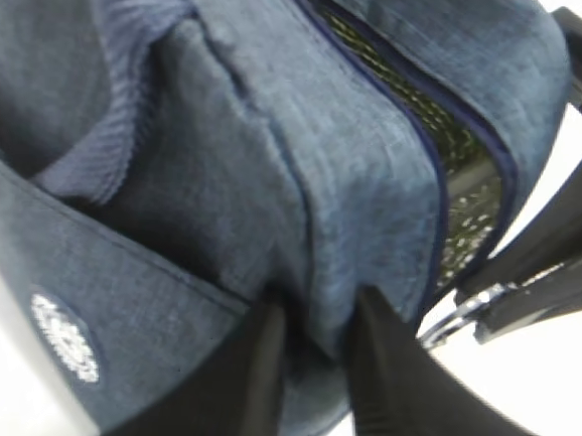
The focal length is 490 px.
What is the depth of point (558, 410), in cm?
25.9
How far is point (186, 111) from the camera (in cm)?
10.0
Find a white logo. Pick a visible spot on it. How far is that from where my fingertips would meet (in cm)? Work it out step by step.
Where the fingertips would meet: pixel (320, 323), depth ≈ 12.0 cm
White logo: pixel (62, 335), depth ≈ 16.1 cm
Ahead = object depth - fingertip depth = 16.1 - 12.0 = 4.1 cm
Right of the fingertips ≈ -8.2 cm
Down from the fingertips ≈ 1.6 cm
Straight-line distance = √(ahead² + right² + down²) = √(4.1² + (-8.2)² + 1.6²) = 9.3 cm
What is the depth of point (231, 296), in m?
0.116
